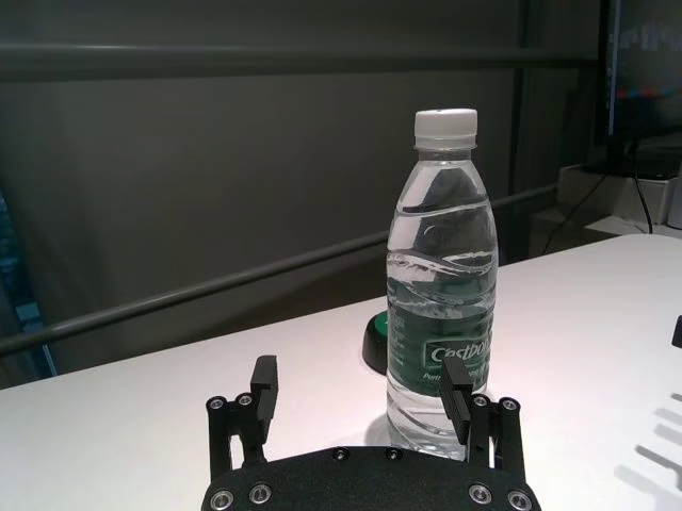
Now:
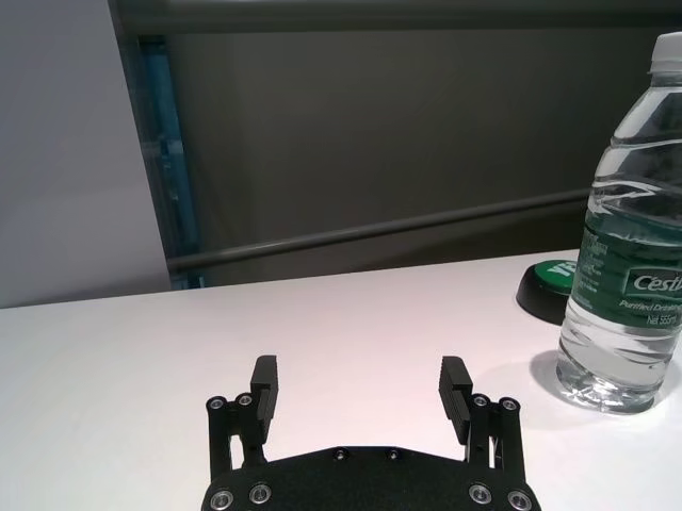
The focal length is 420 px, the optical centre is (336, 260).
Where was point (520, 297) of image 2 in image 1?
[365, 353]
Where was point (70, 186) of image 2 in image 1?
out of view
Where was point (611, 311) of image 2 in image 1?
[418, 383]
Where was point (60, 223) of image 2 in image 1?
out of view
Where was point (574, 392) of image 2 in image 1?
hidden
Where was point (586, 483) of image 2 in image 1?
out of view
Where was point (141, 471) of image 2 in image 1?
out of view
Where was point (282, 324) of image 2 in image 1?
[103, 424]
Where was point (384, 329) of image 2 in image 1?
hidden
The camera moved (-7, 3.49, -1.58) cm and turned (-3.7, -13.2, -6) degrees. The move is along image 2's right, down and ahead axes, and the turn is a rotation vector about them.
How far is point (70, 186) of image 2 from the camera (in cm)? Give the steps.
In image 1: out of view, so can't triangulate
Depth by eye ≈ 45.5 cm
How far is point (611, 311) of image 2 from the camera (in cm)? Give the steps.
In image 1: (418, 383)
Lens distortion: small
With the camera's turn undone = (418, 383) rotated by (3.7, 13.2, 6) degrees = (509, 375)
Parallax in x = 509 - 611 = -102 px
Pixels from centre = 509 - 336 = 173 px
Depth = (focal length * move right - pixels from centre * move ahead) / parallax = (420 * (-7) - 173 * (-1.58)) / (-102) = (-2940 - (-273.34)) / (-102) = -2666.66 / (-102) = 26.1 cm
